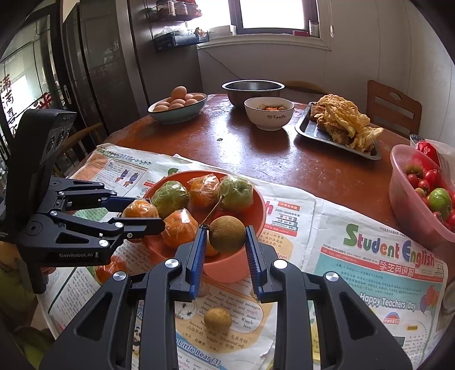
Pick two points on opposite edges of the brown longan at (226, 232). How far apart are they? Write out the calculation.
Actual span ≈ 2.6 cm
Endpoints: (225, 254), (227, 215)
Span in the image = √((227 - 225)² + (254 - 215)²) = 39 px
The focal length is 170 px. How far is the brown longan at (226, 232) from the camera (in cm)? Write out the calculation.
Distance from the camera = focal length × actual span / span in the image = 170 × 2.6 / 39 = 11.3 cm
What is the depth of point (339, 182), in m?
0.238
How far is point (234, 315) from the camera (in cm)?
13.1
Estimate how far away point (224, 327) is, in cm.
11.1
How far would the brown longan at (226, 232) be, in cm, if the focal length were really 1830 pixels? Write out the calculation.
Distance from the camera = focal length × actual span / span in the image = 1830 × 2.6 / 39 = 122.0 cm
